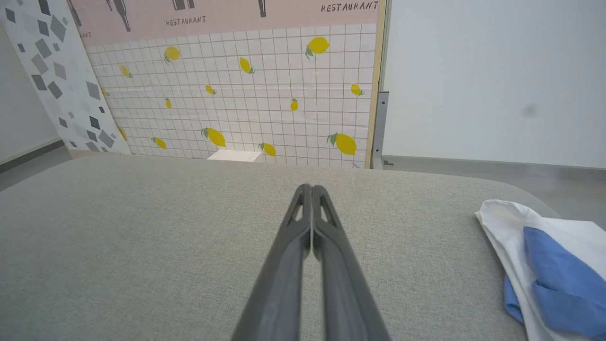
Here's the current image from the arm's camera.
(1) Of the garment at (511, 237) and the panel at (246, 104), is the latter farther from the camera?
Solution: Yes.
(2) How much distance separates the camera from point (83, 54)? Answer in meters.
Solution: About 1.033 m.
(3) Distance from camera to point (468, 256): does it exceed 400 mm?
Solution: No.
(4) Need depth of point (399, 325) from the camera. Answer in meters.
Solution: About 0.199 m.
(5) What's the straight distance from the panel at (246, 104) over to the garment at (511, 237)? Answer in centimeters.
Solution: About 92.5 cm.
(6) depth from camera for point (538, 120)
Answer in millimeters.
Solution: About 865 mm.
